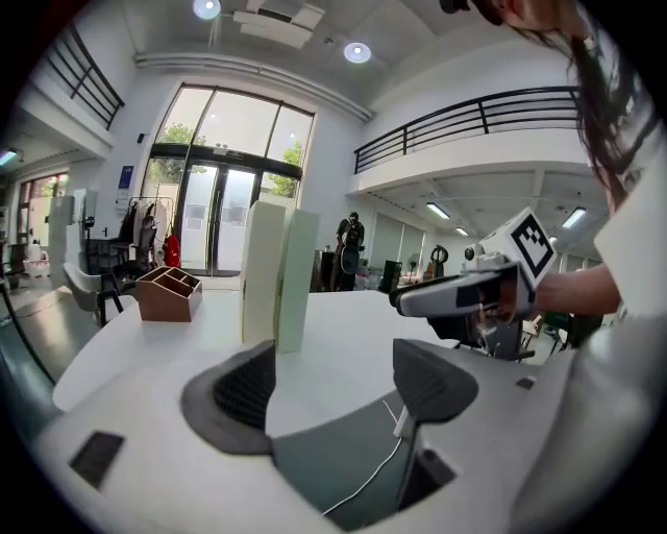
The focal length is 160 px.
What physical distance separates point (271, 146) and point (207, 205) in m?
1.931

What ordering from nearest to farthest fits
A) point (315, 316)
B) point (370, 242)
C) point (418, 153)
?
1. point (315, 316)
2. point (418, 153)
3. point (370, 242)

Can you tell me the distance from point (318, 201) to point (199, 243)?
9.105ft

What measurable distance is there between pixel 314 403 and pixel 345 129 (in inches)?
199.60

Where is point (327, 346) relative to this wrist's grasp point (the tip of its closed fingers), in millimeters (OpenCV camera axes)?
(-24, 160, 266)

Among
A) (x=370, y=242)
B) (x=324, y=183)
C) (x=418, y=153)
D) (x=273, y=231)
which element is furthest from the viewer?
(x=370, y=242)

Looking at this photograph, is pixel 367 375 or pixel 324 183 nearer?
pixel 367 375

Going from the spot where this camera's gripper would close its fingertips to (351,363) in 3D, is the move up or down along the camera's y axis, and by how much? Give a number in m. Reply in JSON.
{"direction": "down", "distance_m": 0.175}

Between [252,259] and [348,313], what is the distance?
45.1 cm

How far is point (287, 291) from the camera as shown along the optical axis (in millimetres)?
304

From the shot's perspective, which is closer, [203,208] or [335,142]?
[203,208]

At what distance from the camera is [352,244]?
242.3 cm

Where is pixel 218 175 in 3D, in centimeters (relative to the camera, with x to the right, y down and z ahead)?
(-241.4, -184.5, 256.7)

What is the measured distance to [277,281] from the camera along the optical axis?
0.295 meters

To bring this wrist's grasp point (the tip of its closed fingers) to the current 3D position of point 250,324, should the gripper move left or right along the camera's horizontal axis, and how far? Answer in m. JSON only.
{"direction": "left", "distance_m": 0.172}

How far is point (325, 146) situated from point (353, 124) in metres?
1.310

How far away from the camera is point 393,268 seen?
4667 millimetres

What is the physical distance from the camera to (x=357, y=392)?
242 millimetres

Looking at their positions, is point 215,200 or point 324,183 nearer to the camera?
point 215,200

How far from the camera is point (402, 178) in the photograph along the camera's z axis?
97.00 inches

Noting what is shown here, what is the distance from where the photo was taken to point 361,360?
336mm

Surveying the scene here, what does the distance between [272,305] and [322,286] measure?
2.848 metres

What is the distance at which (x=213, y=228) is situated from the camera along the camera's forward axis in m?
2.735

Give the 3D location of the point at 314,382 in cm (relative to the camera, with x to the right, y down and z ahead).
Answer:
(-3.8, 22.7, 25.7)

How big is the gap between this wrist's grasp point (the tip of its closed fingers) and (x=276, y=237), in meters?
0.221

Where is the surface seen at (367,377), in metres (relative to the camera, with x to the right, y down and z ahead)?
(0.070, 0.237, 0.283)

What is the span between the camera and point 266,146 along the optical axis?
2896mm
